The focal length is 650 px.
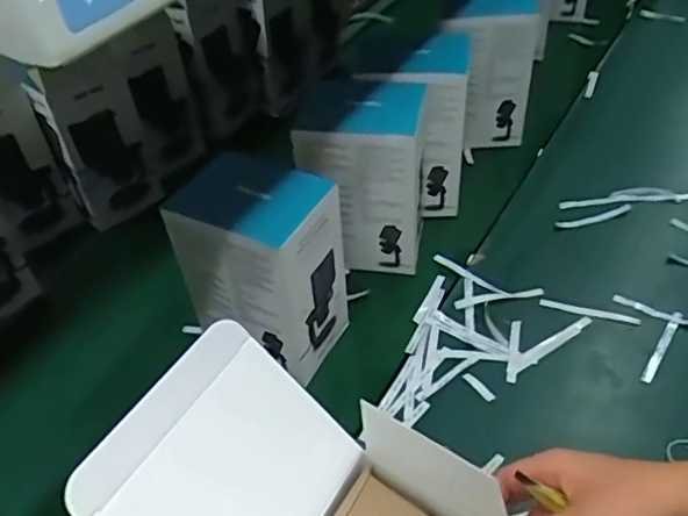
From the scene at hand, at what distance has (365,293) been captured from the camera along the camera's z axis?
2.770ft

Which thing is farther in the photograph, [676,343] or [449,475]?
[676,343]

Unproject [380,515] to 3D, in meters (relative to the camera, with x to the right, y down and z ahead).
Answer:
(0.024, 0.170, 0.428)

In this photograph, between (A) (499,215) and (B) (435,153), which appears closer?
(B) (435,153)

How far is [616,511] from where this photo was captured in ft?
1.366

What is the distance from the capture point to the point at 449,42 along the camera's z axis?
31.03 inches

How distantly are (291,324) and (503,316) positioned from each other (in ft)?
0.908

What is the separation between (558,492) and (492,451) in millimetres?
274

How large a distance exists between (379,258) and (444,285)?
94 mm

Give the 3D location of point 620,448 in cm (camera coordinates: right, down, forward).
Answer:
(30.6, 21.1, 71.8)

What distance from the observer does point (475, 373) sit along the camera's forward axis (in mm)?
751

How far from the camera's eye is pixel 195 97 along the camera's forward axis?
1056mm

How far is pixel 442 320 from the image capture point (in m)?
0.809

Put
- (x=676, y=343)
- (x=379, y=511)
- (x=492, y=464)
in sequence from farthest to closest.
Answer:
(x=676, y=343) → (x=492, y=464) → (x=379, y=511)

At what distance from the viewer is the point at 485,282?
33.45 inches

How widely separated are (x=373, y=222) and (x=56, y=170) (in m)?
0.468

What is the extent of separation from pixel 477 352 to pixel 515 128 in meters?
0.424

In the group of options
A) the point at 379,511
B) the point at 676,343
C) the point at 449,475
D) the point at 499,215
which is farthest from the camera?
the point at 499,215

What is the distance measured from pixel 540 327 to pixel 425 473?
1.449ft

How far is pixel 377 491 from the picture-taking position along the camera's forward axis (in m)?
0.441

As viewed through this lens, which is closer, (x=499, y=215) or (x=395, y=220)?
(x=395, y=220)

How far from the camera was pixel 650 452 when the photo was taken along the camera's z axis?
0.711 meters

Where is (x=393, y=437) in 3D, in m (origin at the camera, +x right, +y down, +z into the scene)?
(0.030, 0.110, 0.399)
